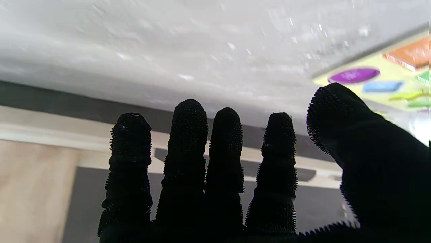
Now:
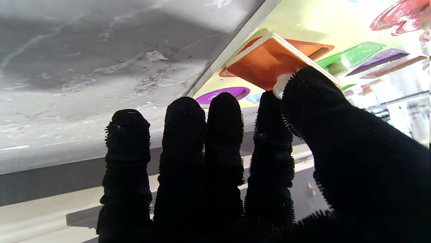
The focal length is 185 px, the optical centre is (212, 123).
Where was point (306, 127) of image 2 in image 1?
on the gripper
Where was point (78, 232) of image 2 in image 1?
[159, 164]
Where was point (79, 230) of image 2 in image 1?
[160, 163]
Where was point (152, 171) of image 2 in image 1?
hidden
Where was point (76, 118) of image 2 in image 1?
[256, 63]
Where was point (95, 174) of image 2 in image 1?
hidden
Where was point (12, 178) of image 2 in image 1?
[129, 107]
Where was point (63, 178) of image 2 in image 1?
[160, 119]
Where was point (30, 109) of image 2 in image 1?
[257, 46]
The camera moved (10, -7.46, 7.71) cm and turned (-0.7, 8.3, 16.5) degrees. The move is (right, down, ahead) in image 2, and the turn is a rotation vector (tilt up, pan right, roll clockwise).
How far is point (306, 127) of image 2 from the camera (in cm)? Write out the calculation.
Match in image 1: it moves with the camera, so can't triangulate
Depth ≈ 6.9 cm
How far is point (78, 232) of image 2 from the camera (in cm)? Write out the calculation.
Match in image 1: (159, 164)
Lens distortion: small
With the camera's turn undone = (159, 164) rotated by (0.7, -8.3, -16.5) degrees = (144, 182)
Parallax in x = 144 - 78 = 66 px
Pixels from centre = 144 - 212 = -68 px
Depth = (focal length * move right - pixels from centre * move ahead) / parallax = (185 * 10 - (-68) * 7.71) / 66 = (1850 - (-524.28)) / 66 = 2374.28 / 66 = 36.0 cm
